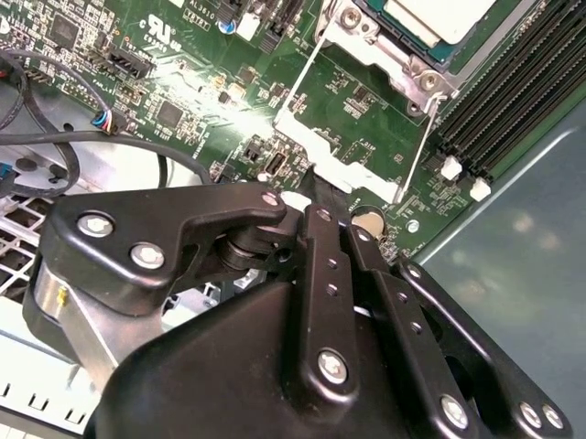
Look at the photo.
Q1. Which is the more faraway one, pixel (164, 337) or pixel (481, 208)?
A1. pixel (481, 208)

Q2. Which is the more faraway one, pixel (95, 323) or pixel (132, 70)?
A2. pixel (132, 70)

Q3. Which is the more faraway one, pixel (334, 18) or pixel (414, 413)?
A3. pixel (334, 18)

